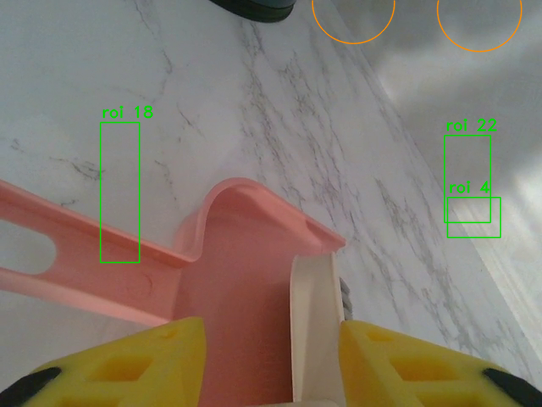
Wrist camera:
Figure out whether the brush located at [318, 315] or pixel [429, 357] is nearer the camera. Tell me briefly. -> Pixel [429, 357], it seems.
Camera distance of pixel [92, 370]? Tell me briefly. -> Looks like 2.5 inches.
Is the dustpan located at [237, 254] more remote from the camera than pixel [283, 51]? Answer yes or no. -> No
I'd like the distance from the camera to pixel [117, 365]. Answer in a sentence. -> It's about 2.8 inches away.
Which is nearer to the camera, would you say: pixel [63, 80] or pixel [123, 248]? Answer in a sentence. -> That would be pixel [123, 248].
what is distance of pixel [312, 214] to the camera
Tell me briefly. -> 9.9 inches, roughly.
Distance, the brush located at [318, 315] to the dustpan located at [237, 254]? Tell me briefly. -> 2.3 inches
